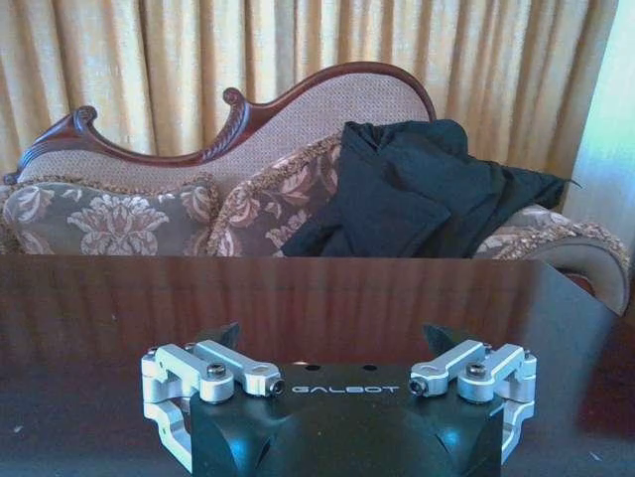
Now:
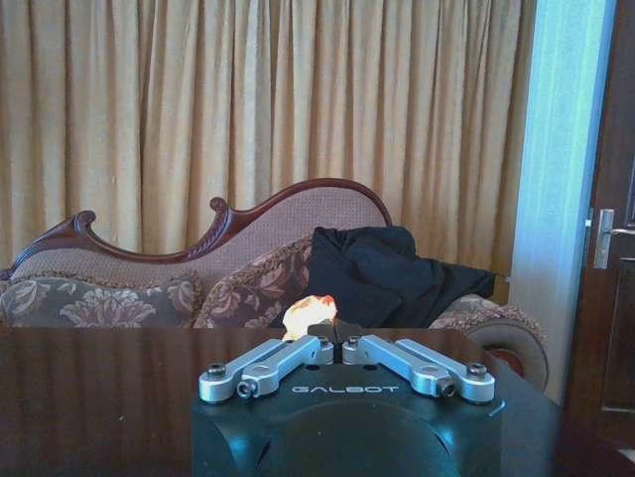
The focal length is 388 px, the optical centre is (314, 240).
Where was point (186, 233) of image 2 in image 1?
[202, 132]
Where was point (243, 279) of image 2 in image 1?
[263, 184]
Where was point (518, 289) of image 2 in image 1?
[577, 197]
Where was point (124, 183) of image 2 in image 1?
[129, 74]
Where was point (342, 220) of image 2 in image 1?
[378, 113]
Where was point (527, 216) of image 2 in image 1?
[604, 108]
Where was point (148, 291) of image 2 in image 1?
[159, 198]
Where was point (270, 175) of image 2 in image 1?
[294, 61]
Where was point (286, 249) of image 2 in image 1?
[311, 149]
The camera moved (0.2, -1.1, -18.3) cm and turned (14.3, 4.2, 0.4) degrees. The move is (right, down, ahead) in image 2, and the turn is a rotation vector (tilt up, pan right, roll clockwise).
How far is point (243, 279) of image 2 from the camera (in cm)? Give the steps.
Match in image 1: (263, 184)
Lens distortion: small
With the camera's turn undone = (263, 184) rotated by (-14.3, -4.2, -0.4) degrees = (234, 282)
Parallax in x = 234 - 243 = -9 px, too small to triangulate
Depth by eye ≈ 147.8 cm
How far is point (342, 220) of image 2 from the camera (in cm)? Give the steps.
Match in image 1: (378, 113)
Lens distortion: small
With the camera's turn undone = (378, 113) rotated by (-14.3, -4.2, -0.4) degrees = (346, 214)
Parallax in y = 214 - 220 = -6 px, too small to triangulate
Depth by eye ≈ 169.5 cm
